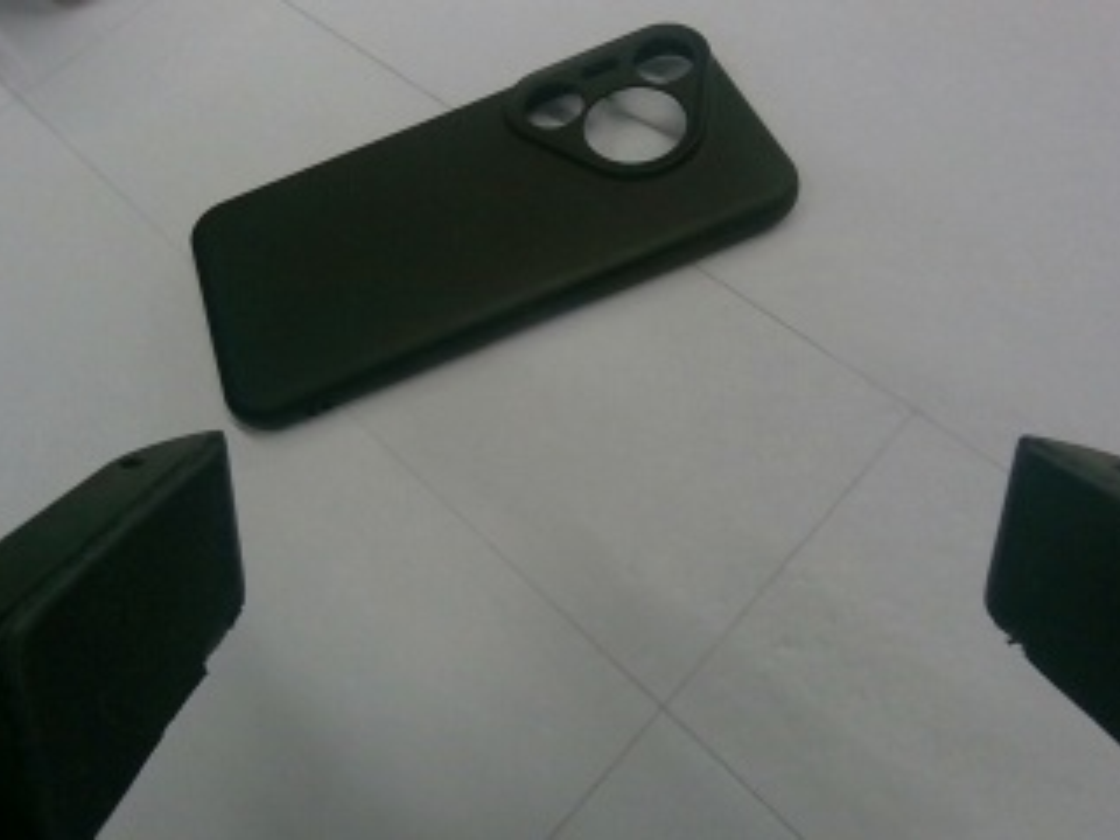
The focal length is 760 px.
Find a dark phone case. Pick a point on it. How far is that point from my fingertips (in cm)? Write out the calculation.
Where the fingertips would meet: pixel (601, 463), depth ≈ 11.2 cm
Dark phone case: pixel (467, 225), depth ≈ 21.0 cm
Ahead = object depth − fingertip depth = 21.0 − 11.2 = 9.8 cm
Right of the fingertips ≈ -2.9 cm
Down from the fingertips ≈ -6.0 cm
Straight-line distance = √(ahead² + right² + down²) = √(9.8² + (-2.9)² + (-6.0)²) = 11.9 cm
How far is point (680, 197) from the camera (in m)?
0.20
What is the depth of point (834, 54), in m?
0.23
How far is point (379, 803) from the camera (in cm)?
16.4
